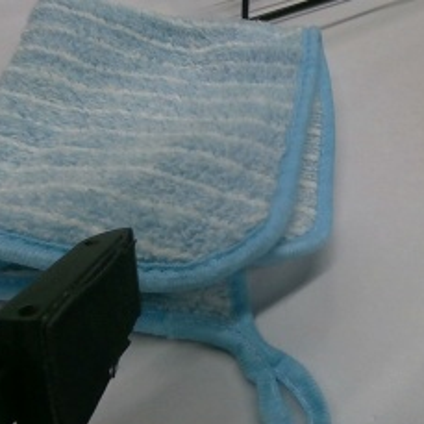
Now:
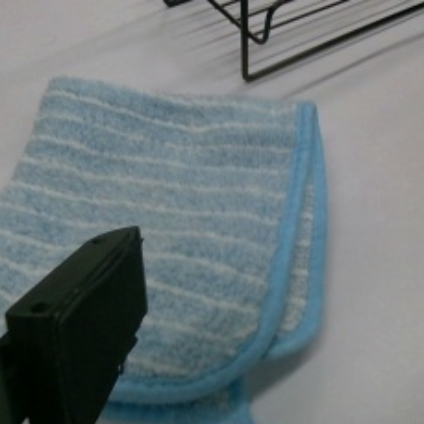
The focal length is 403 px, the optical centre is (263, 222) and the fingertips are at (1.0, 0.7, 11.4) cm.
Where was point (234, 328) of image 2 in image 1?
[241, 216]
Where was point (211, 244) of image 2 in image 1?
[215, 142]
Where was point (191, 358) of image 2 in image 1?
[194, 242]
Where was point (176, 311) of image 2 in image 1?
[177, 197]
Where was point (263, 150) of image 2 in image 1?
[268, 66]
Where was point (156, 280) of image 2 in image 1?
[154, 167]
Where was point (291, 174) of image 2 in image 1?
[298, 88]
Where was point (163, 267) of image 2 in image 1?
[163, 158]
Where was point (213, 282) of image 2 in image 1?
[218, 174]
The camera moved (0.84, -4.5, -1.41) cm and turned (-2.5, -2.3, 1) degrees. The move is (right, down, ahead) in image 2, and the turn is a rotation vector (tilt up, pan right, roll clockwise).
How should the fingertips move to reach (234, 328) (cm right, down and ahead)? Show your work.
Match in image 1: (241, 216)
Lens distortion: small
Without the rotation = (241, 216) rotated by (2.5, 2.3, -1) degrees = (257, 199)
Shift in y = 199 - 328 = -129 px
Pixels from centre = 199 - 222 = -23 px
Depth = (focal length * move down - pixels from centre * move ahead) / shift = (403 * (-4.5) - (-23) * (-1.41)) / (-129) = (-1813.5 - 32.43) / (-129) = -1845.93 / (-129) = 14.3 cm
Right of the camera = (x - centre x) * depth / focal length = (234 - 263) * 14.3 / 403 = -1.0 cm
Down from the camera = (y - centre y) * depth / focal length = (328 - 222) * 14.3 / 403 = 3.8 cm
Offset = (right, down, depth) - fingertips = (-1.0, 3.8, 14.3) - (1.0, 0.7, 11.4) = (-2.0, 3.1, 2.9) cm
Would closing now pinch that exact spot? no
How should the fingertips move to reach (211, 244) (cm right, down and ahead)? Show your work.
Match in image 1: (215, 142)
Lens distortion: small
Without the rotation = (215, 142) rotated by (2.5, 2.3, -1) degrees = (229, 125)
Shift in y = 125 - 244 = -119 px
Pixels from centre = 125 - 222 = -97 px
Depth = (focal length * move down - pixels from centre * move ahead) / shift = (403 * (-4.5) - (-97) * (-1.41)) / (-119) = (-1813.5 - 136.77) / (-119) = -1950.27 / (-119) = 16.4 cm
Right of the camera = (x - centre x) * depth / focal length = (211 - 263) * 16.4 / 403 = -2.1 cm
Down from the camera = (y - centre y) * depth / focal length = (244 - 222) * 16.4 / 403 = 0.9 cm
Offset = (right, down, depth) - fingertips = (-2.1, 0.9, 16.4) - (1.0, 0.7, 11.4) = (-3.1, 0.2, 5.0) cm
Would closing now pinch that exact spot? no
